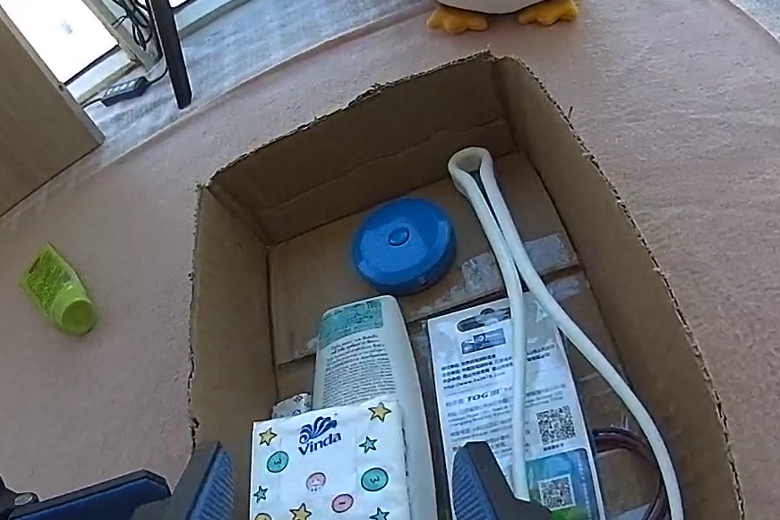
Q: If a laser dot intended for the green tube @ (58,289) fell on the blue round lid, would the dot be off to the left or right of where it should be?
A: Right
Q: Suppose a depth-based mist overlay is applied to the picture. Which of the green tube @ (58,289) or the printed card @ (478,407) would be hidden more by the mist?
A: The green tube
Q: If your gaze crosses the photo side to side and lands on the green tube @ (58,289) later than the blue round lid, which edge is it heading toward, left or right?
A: Left
